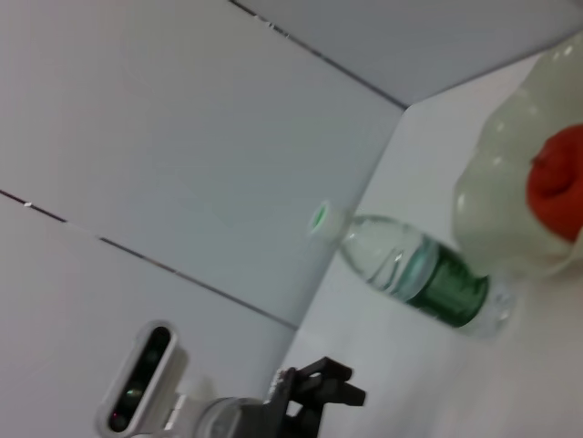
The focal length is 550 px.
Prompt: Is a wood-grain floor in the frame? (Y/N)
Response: N

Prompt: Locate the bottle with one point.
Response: (419, 268)

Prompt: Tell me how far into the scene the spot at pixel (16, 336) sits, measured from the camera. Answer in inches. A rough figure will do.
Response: Approx. 31in

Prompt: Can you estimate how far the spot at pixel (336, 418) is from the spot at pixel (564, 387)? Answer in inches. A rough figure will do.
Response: Approx. 12in

